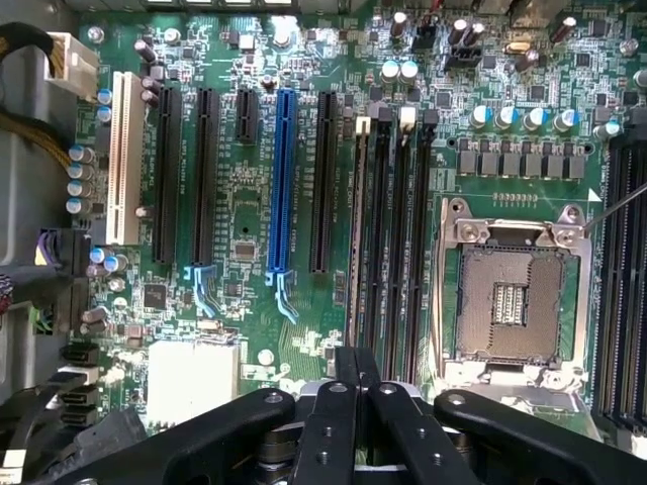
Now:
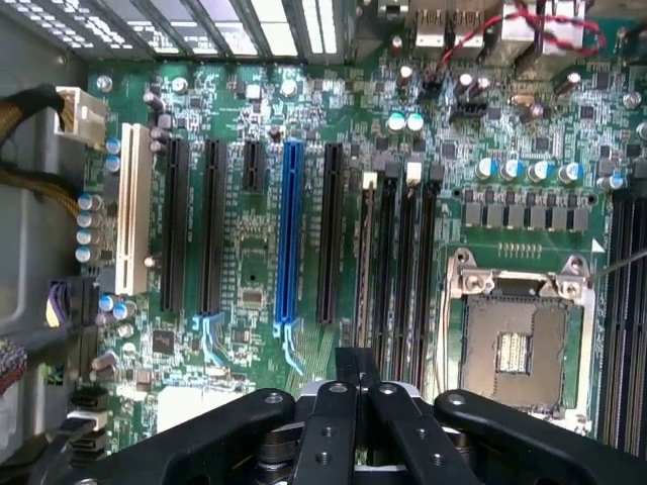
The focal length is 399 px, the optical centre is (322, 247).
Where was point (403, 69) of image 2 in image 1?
[397, 14]
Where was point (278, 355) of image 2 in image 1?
[271, 308]
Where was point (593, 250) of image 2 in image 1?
[590, 199]
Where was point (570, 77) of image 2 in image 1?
[566, 21]
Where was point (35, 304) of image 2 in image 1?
[24, 253]
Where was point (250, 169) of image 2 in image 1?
[242, 117]
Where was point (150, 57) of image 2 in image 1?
[142, 7]
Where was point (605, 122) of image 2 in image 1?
[601, 70]
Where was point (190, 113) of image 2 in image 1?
[183, 64]
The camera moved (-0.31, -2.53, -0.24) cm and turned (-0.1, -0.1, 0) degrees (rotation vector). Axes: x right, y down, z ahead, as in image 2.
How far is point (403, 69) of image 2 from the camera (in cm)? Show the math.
Same point in image 1: (397, 14)
Lens distortion: small
Corrected for the turn = (397, 14) rotated by (0.1, 0.1, 0) degrees = (398, 13)
Shift in y = 13 - 69 = -56 px
Pixels from centre = 13 - 247 = -234 px
Depth = (focal length × move down - pixels from centre × move ahead) / shift = (399 × (-2.53) - (-234) × (-0.24)) / (-56) = (-1009.47 - 56.16) / (-56) = -1065.63 / (-56) = 19.0 cm
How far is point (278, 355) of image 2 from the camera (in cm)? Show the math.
Same point in image 1: (271, 308)
Lens distortion: small
Corrected for the turn = (271, 308) rotated by (0.1, 0.1, 0) degrees = (272, 307)
Shift in y = 307 - 355 = -48 px
Pixels from centre = 307 - 247 = 60 px
Depth = (focal length × move down - pixels from centre × move ahead) / shift = (399 × (-2.53) - 60 × (-0.24)) / (-48) = (-1009.47 - (-14.4)) / (-48) = -995.07 / (-48) = 20.7 cm
